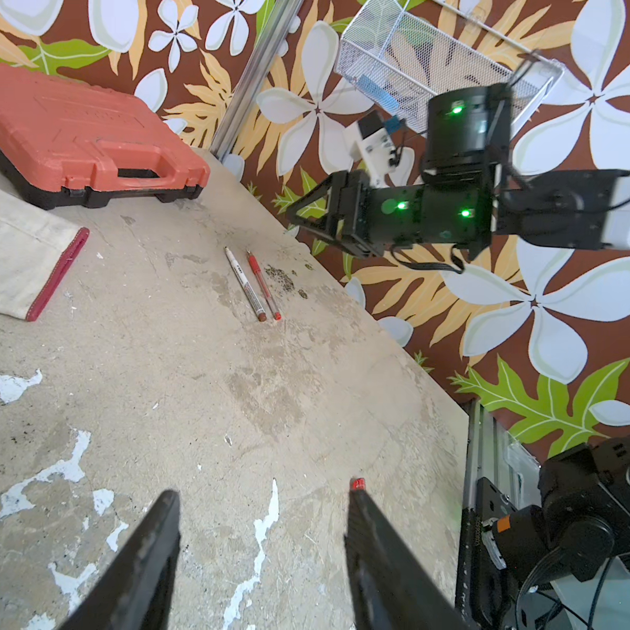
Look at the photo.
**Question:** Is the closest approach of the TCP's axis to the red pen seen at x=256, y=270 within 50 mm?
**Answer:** no

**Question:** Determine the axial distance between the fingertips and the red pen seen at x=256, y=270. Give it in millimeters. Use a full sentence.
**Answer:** Counting only the direction the gripper points, the red pen seen at x=256, y=270 is ahead of the jaw tips by 430 mm.

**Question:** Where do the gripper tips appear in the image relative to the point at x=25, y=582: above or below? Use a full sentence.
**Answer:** The gripper tips appear above the point at x=25, y=582 in the image.

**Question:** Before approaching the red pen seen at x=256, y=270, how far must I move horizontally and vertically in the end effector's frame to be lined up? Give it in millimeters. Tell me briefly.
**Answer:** Shift 9 mm to the left and 97 mm down.

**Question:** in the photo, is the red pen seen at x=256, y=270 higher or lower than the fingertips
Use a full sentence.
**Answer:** The red pen seen at x=256, y=270 is higher in the photo.

